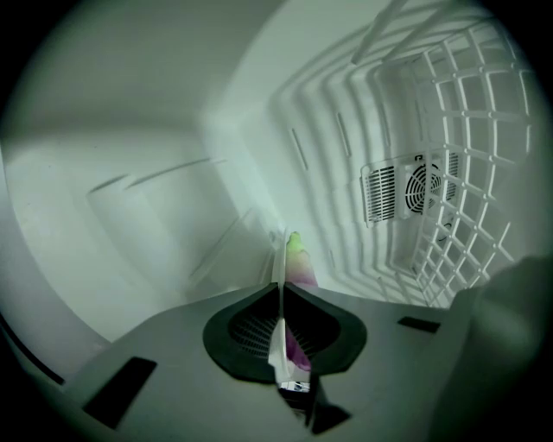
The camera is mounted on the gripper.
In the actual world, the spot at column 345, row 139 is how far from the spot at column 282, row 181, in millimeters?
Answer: About 100 millimeters
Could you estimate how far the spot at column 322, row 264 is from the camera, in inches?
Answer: About 10.3 inches
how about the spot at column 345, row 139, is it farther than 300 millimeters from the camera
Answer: Nope
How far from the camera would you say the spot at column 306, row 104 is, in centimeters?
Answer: About 12.2 centimeters
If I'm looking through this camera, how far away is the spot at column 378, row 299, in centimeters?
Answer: About 19.7 centimeters
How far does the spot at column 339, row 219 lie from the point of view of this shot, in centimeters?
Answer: About 20.1 centimeters
